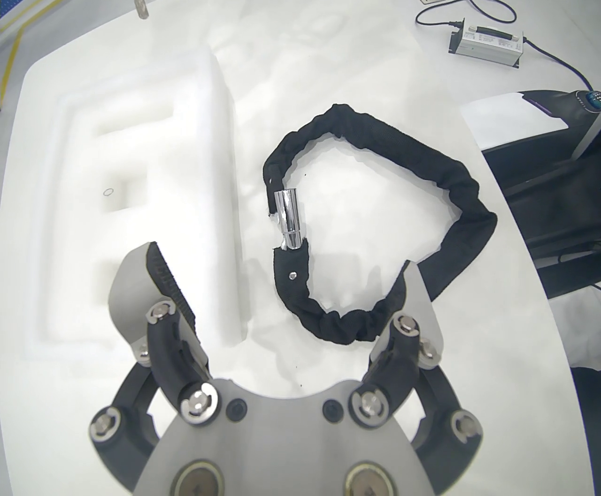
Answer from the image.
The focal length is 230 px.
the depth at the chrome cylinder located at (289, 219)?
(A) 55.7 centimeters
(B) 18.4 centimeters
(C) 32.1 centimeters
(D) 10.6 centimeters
(B)
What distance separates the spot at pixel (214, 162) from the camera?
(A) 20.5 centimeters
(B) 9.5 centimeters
(A)
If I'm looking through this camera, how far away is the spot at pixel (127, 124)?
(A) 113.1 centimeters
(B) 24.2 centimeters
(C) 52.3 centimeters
(B)
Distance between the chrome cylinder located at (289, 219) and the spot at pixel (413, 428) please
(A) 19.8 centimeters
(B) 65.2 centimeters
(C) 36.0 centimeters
(A)
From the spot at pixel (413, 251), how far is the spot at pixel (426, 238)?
1.7 centimeters
